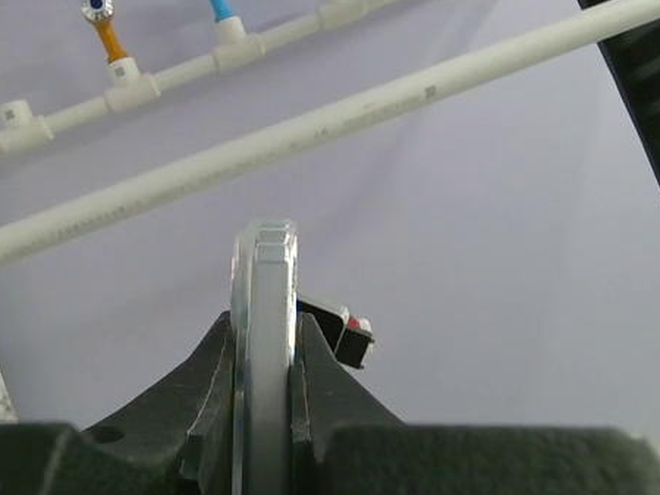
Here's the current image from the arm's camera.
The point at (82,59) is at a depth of 79.5cm.
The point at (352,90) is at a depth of 81.4cm.
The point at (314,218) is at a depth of 80.2cm.
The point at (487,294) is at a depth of 80.9cm.
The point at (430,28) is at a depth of 82.3cm.
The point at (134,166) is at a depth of 79.5cm.
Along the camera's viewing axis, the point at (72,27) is 79.8cm out.
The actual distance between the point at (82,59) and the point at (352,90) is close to 38.6cm.
